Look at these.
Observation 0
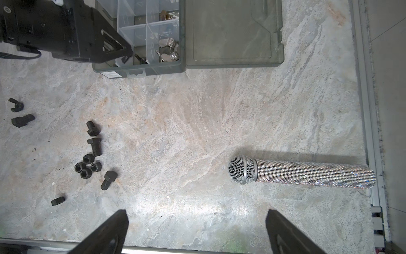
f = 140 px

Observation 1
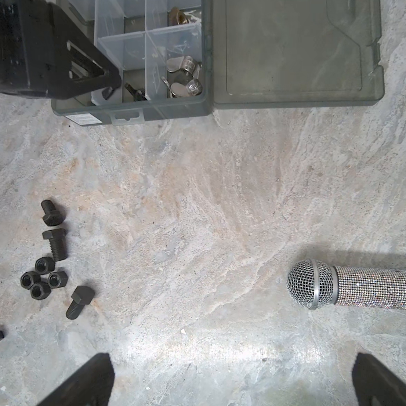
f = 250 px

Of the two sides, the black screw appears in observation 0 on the left.
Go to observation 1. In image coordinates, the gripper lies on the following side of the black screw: right.
